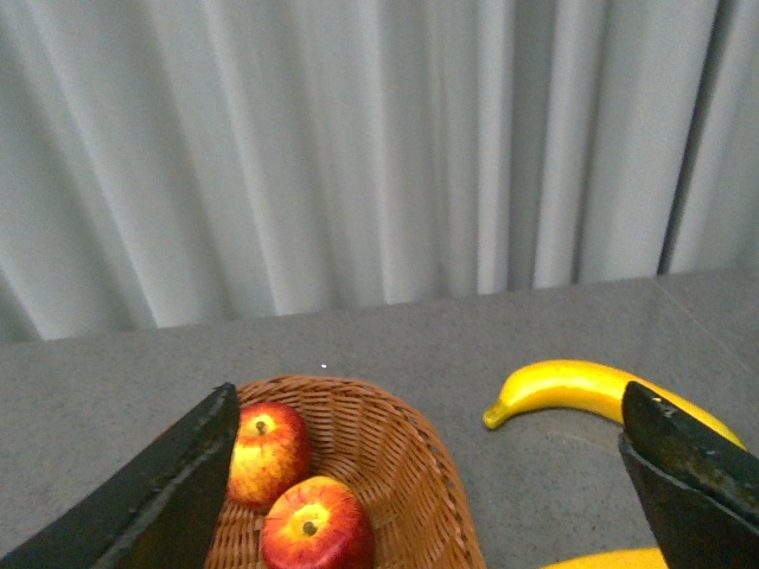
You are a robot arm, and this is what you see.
### Robot hand: nearer to the banana at pixel (575, 384) or to the red-and-yellow apple at pixel (317, 526)? Answer in a sentence.
The red-and-yellow apple is closer.

